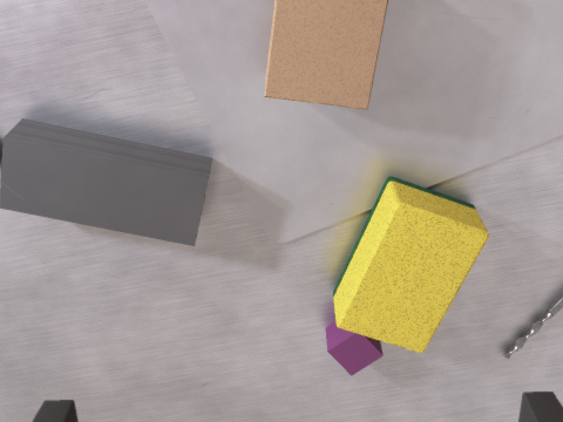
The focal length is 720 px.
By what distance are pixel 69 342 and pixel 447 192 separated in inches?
10.98

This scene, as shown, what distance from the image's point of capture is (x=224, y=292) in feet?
1.603

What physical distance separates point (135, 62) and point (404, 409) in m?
0.314

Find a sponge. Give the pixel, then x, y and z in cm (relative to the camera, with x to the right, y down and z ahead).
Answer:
[407, 265], at (7.5, 3.3, 43.0)

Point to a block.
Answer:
(103, 182)

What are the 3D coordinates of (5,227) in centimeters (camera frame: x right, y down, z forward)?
(-17.8, 1.1, 46.7)

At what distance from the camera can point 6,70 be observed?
1.381 feet

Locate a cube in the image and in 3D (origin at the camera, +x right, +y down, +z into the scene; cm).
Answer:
[352, 348], at (4.7, 9.1, 47.6)

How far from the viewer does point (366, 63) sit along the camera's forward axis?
373 millimetres

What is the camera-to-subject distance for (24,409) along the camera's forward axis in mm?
535

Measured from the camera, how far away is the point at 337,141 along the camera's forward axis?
0.437 meters

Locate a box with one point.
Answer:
[325, 50]

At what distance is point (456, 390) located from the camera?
526 mm

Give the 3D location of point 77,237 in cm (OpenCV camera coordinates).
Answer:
(-13.2, 1.7, 47.0)

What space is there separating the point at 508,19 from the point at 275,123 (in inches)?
5.72

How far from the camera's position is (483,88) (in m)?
0.422

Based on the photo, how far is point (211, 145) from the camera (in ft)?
1.448

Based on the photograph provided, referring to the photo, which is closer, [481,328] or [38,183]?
[38,183]

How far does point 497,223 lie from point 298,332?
15.4cm
